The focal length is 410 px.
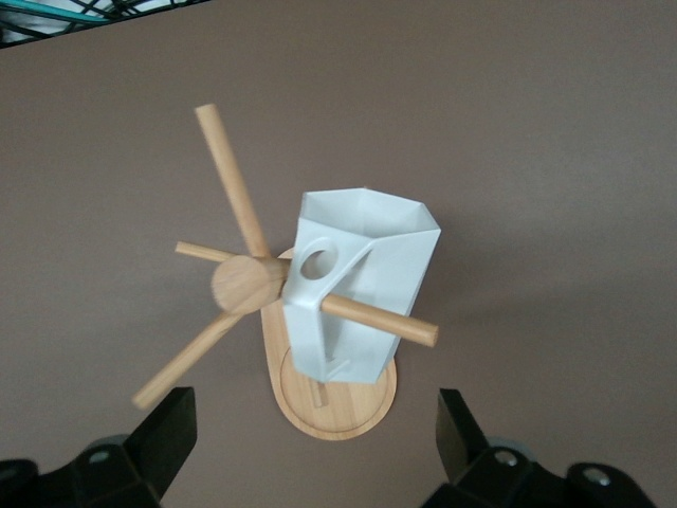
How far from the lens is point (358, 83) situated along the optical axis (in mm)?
458

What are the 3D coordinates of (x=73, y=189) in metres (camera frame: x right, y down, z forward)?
(-0.310, -0.079, 0.469)

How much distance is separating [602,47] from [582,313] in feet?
0.968

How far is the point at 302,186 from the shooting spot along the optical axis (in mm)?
460

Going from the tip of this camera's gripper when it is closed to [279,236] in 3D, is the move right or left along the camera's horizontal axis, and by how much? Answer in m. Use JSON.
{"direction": "left", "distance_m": 0.059}

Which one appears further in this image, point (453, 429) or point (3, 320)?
point (3, 320)

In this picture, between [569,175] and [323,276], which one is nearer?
[323,276]

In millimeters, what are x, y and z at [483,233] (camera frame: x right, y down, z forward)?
(157, -28, 451)

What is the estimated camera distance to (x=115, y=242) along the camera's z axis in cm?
46.7

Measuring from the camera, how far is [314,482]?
17.97 inches

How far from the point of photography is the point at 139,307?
0.465 meters

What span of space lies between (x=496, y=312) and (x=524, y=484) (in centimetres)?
37.6

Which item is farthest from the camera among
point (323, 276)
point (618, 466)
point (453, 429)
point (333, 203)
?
point (618, 466)

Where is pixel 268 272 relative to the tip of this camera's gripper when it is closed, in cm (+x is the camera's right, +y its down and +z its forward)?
(-2.1, -5.6, 0.8)

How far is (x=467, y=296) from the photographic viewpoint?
451 mm

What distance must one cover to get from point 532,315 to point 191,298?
14.96 inches

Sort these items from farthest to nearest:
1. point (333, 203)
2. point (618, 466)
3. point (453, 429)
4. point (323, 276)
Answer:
point (618, 466) → point (333, 203) → point (323, 276) → point (453, 429)

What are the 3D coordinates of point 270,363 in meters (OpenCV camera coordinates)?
(-0.078, 0.115, 0.449)

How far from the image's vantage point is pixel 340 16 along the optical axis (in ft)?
1.510

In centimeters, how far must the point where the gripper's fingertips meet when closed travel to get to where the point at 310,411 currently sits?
30.4

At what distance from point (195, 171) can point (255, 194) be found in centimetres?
7.4

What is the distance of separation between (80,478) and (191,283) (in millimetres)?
382

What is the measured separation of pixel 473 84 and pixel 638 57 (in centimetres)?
18.1

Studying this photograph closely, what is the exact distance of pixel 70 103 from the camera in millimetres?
470

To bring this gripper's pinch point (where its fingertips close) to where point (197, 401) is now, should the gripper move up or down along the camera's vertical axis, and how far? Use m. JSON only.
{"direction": "down", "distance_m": 0.100}

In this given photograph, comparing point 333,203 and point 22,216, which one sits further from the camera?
point 22,216

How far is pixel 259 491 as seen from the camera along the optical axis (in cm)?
45.9
